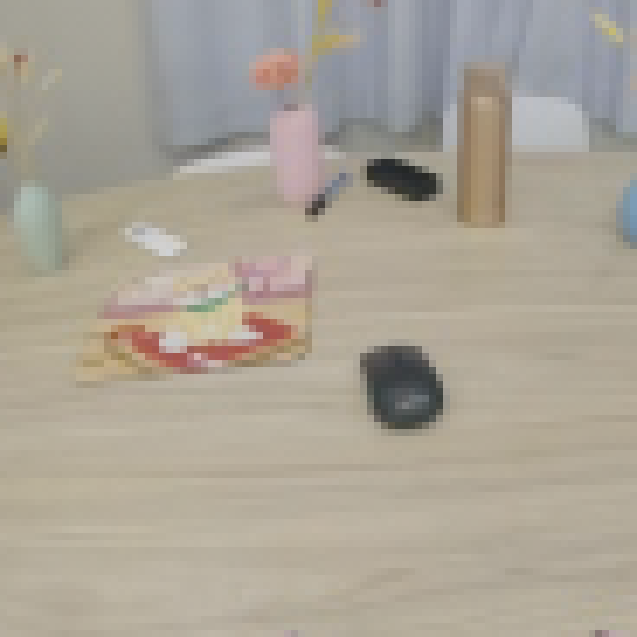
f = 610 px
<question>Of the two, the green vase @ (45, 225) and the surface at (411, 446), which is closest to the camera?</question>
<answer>the surface at (411, 446)</answer>
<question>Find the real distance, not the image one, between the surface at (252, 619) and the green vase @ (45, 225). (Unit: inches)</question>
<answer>24.5 inches</answer>
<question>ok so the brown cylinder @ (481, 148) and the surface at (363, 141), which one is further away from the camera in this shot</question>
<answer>the surface at (363, 141)</answer>
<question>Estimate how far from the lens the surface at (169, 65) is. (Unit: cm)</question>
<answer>128.3 centimeters</answer>
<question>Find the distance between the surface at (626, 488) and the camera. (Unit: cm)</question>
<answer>40.2 centimeters</answer>
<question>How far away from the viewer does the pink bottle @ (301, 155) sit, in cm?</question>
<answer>82.5 centimeters</answer>
